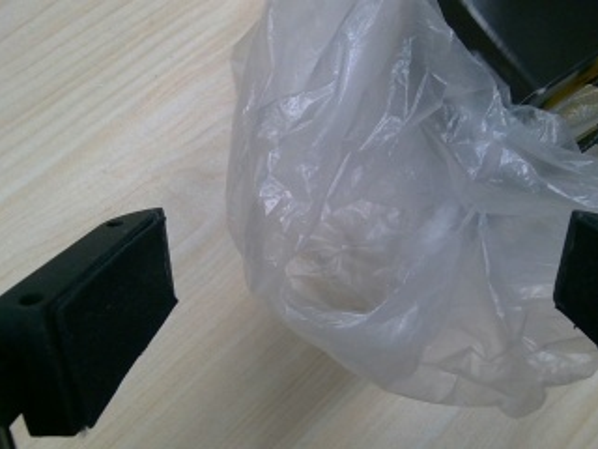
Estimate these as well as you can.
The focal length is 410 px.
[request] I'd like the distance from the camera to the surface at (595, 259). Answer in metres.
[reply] 0.08
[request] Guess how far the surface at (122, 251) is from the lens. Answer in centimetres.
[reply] 8
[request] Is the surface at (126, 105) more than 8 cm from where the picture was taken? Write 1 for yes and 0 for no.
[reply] 1
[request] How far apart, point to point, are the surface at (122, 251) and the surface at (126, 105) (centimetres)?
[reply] 12
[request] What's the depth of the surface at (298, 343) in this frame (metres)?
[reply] 0.16
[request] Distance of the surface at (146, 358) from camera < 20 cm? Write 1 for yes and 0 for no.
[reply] 1
